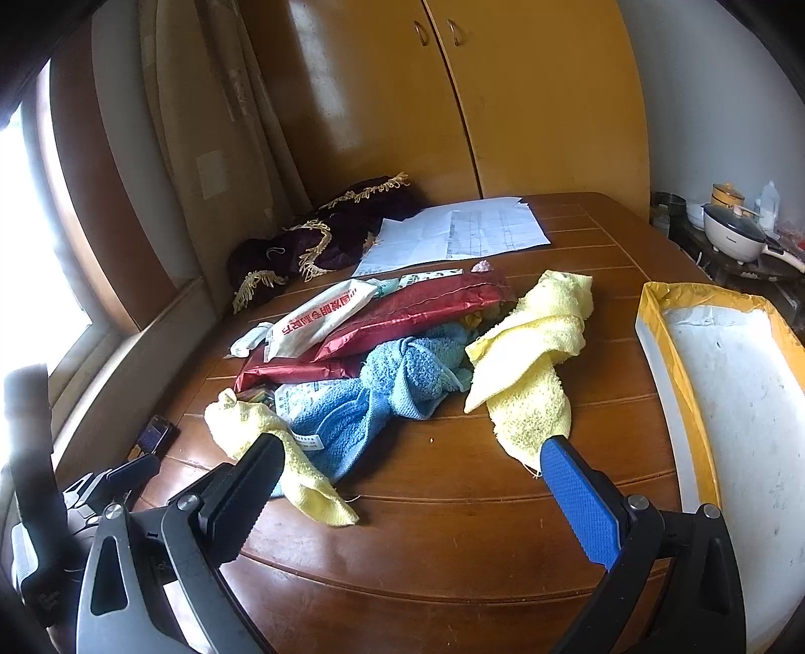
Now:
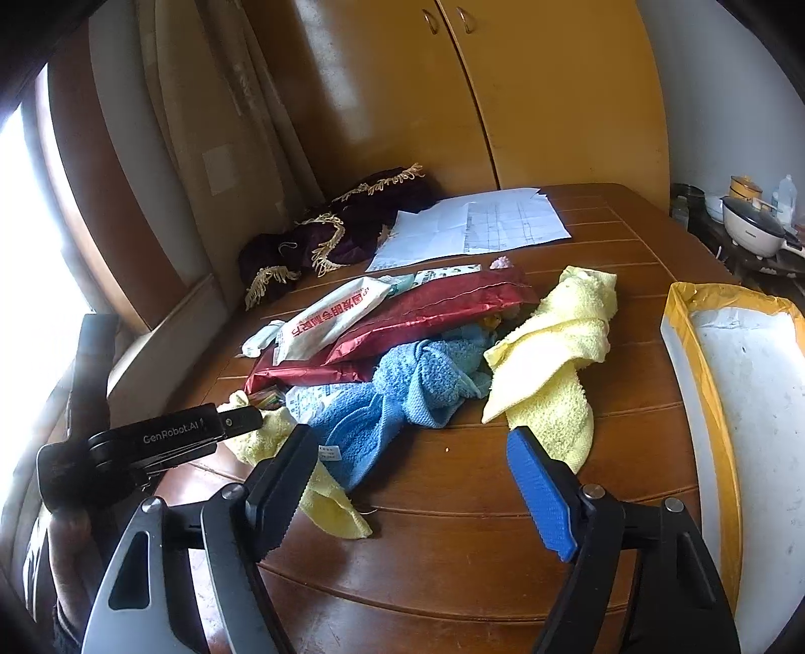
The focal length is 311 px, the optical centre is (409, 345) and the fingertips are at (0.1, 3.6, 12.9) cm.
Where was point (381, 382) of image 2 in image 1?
[368, 376]
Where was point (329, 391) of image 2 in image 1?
[317, 387]
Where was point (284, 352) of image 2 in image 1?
[275, 350]
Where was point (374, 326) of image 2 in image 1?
[361, 325]
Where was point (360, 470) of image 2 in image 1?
[348, 460]
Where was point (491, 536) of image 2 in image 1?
[476, 520]
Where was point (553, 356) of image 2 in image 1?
[530, 349]
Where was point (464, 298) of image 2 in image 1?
[446, 298]
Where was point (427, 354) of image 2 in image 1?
[412, 350]
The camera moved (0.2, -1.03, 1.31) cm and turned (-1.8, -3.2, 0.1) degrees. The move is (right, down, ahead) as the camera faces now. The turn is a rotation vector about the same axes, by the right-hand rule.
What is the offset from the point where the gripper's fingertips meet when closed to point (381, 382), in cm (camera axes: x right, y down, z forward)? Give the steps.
Match in image 1: (368, 376)
Lens distortion: small
Without the rotation = (368, 376) rotated by (1.8, 3.2, -0.1) degrees = (386, 366)
Disparity in y = 366 - 382 = -16 px
Pixels from centre = 366 - 345 = 21 px
Depth = (focal length * move down - pixels from centre * move ahead) / disparity = (311 * (-1.03) - 21 * 1.31) / (-16) = (-320.33 - 27.51) / (-16) = -347.84 / (-16) = 21.7 cm
Right of the camera = (x - centre x) * depth / focal length = (381 - 409) * 21.7 / 311 = -2.0 cm
Down from the camera = (y - centre y) * depth / focal length = (382 - 345) * 21.7 / 311 = 2.6 cm
Offset = (right, down, depth) - fingertips = (-2.0, 2.6, 21.7) - (0.1, 3.6, 12.9) = (-2.1, -1.0, 8.8) cm
Is that point where the fingertips would close? no
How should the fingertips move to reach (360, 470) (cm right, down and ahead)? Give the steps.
Match in image 1: (348, 460)
Lens distortion: too large to triangulate
Depth: about 19.0 cm
Right of the camera: about -3.2 cm
Down from the camera: about 8.2 cm
Offset = (right, down, depth) - fingertips = (-3.2, 8.2, 19.0) - (0.1, 3.6, 12.9) = (-3.3, 4.6, 6.1) cm
Is that point where the fingertips would close? no
